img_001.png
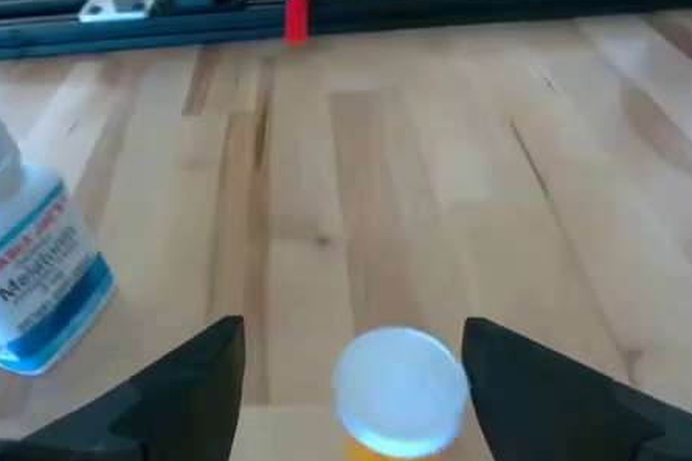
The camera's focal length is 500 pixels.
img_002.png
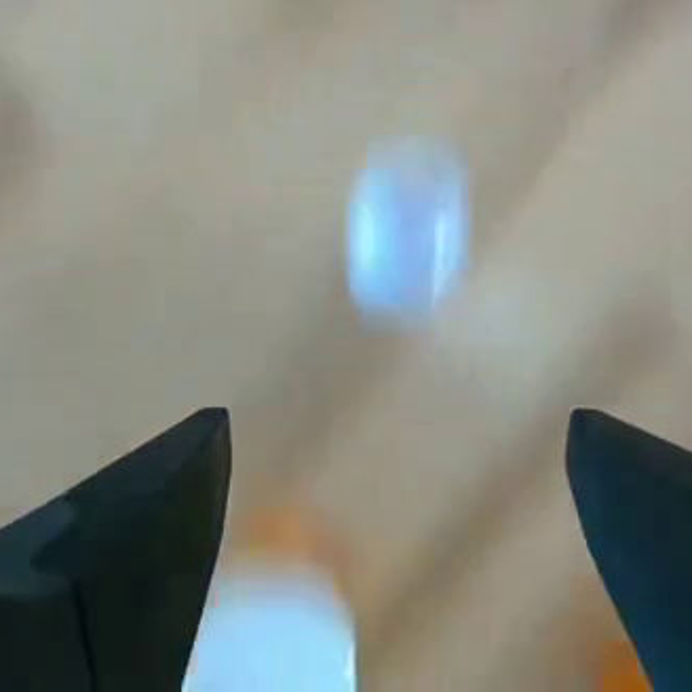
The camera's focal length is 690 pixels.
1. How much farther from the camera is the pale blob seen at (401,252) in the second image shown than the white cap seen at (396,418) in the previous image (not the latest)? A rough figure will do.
0.14 metres
